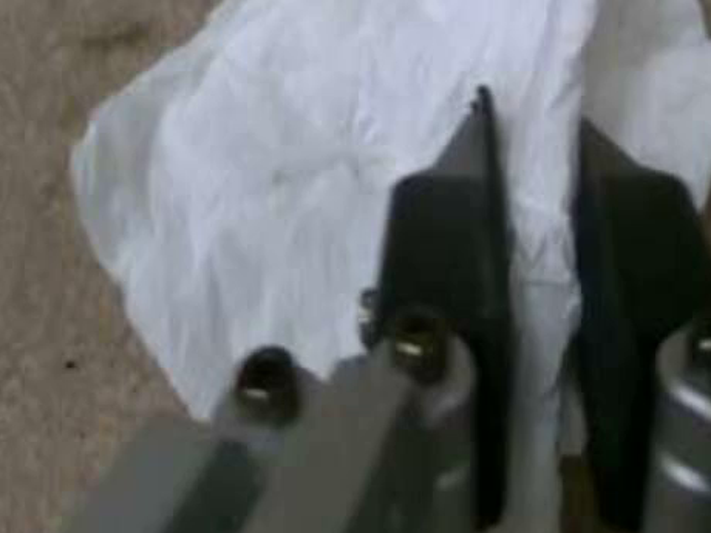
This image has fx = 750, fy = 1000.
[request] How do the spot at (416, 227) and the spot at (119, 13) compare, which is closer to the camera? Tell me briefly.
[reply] The spot at (416, 227), by the look of it.
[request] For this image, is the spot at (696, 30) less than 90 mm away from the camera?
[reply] Nope
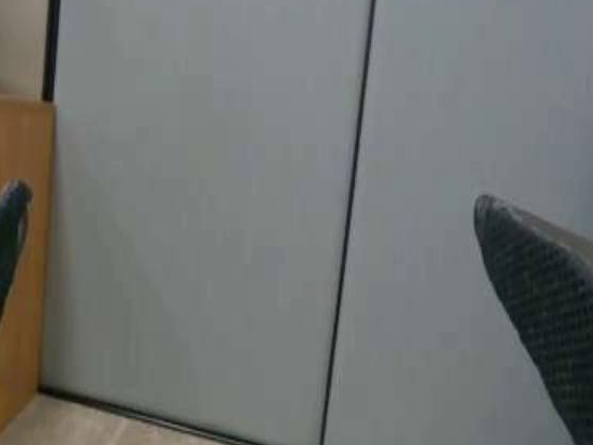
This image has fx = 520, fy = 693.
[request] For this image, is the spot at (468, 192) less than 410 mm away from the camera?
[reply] Nope
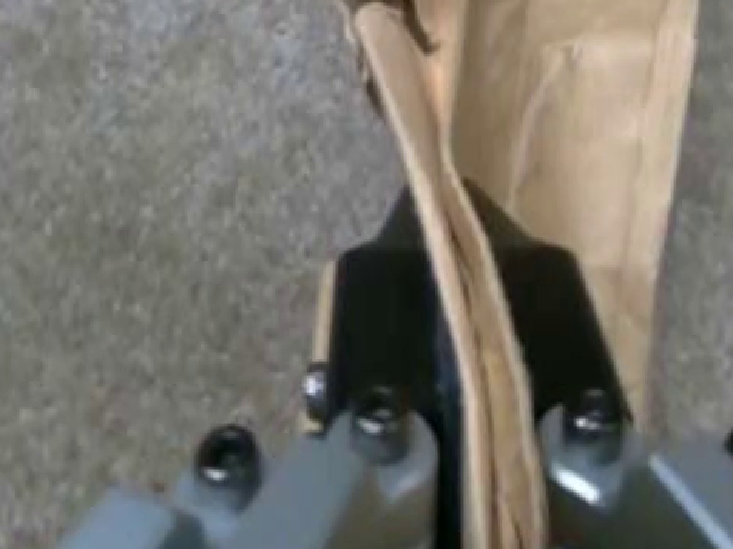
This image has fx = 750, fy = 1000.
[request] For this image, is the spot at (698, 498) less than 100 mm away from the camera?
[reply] Yep
